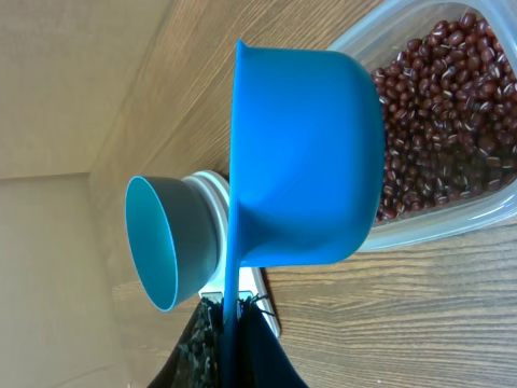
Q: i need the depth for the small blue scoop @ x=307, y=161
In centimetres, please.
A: Roughly 9.1 centimetres.
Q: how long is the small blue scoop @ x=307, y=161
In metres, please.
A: Roughly 0.063 metres.
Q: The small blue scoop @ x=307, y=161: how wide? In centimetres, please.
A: Roughly 4.3 centimetres.
